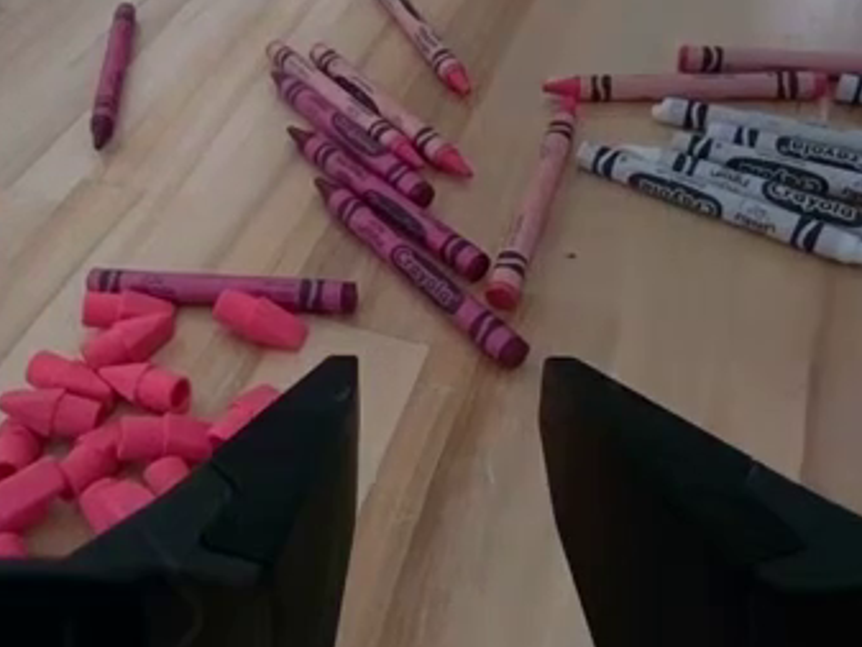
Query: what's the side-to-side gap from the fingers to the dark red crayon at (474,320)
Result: 0.5 inches to the right.
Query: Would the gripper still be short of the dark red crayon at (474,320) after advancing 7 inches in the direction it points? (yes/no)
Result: No.
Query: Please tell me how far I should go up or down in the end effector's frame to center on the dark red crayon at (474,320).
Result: 1.4 inches down.
